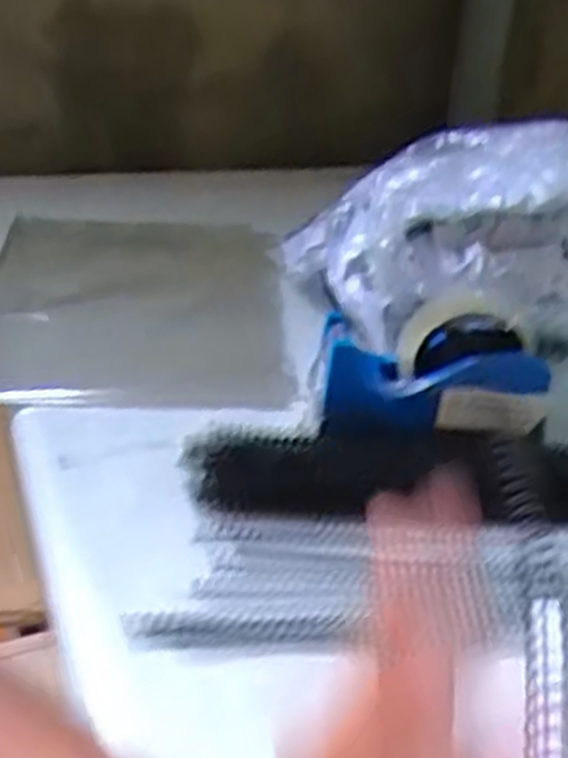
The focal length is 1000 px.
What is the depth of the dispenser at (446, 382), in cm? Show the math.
Edge pixels: (317, 378), (550, 382)
Physical size ≈ 15.6 cm
Apparent size = √((550 - 317)² + (382 - 378)²) = 233 px
Distance from the camera = focal length · physical size / apparent size = 1000 · 15.6 / 233 = 67.0 cm
